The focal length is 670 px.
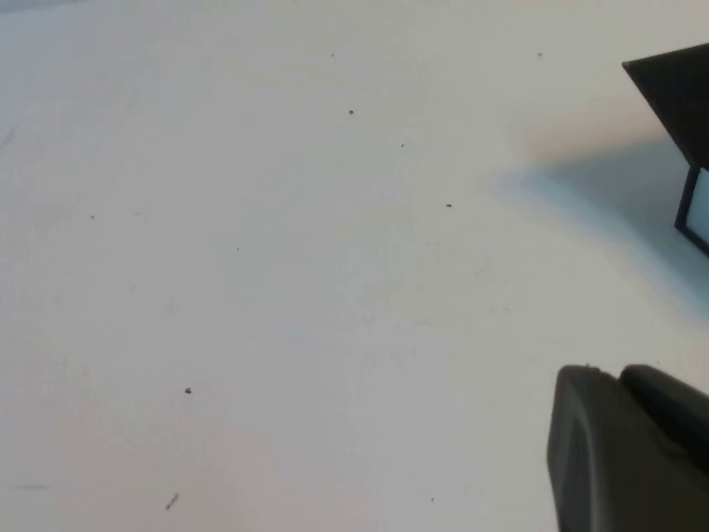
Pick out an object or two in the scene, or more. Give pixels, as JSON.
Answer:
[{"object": "case", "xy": [677, 90]}]

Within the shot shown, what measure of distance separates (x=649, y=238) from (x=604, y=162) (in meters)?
0.063

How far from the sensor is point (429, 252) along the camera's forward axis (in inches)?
12.87

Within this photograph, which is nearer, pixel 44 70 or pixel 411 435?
pixel 411 435

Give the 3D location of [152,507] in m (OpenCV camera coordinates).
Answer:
(-0.074, 0.087, 0.252)

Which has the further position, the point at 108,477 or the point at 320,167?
the point at 320,167

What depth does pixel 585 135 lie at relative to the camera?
376 millimetres

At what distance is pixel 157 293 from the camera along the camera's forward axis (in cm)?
33.5

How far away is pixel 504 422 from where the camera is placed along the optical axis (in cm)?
25.2

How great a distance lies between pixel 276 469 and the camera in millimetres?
254

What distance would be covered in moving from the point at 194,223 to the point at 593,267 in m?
0.207

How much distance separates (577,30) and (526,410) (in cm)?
32.4

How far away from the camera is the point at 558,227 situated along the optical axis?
1.068 feet

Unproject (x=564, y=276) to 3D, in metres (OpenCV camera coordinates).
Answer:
(0.096, 0.001, 0.301)

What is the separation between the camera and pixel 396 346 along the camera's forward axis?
11.32 inches

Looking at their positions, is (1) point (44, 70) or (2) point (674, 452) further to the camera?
(1) point (44, 70)

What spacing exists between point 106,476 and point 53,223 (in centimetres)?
18.2

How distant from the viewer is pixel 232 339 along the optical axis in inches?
12.00
